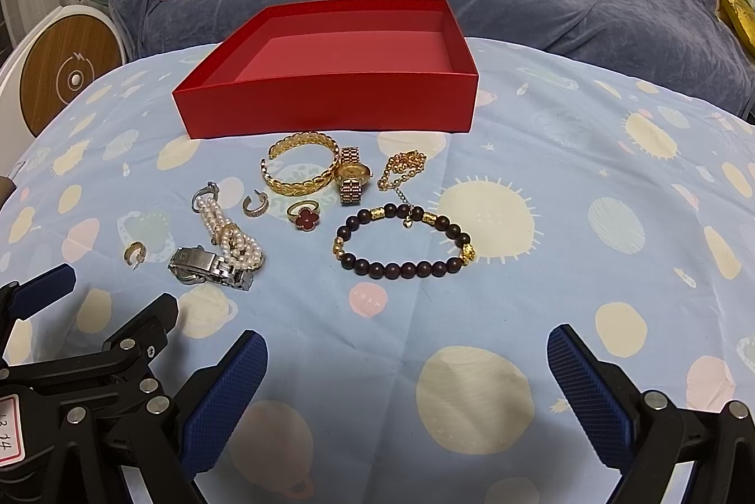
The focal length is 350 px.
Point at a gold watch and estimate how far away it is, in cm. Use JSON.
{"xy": [352, 174], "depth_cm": 20.7}
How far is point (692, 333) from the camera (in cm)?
14.8
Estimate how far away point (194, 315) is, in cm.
15.7
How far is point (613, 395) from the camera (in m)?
0.067
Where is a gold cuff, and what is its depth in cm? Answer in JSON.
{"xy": [299, 139], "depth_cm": 24.4}
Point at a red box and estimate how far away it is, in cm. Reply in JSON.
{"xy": [386, 63], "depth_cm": 33.4}
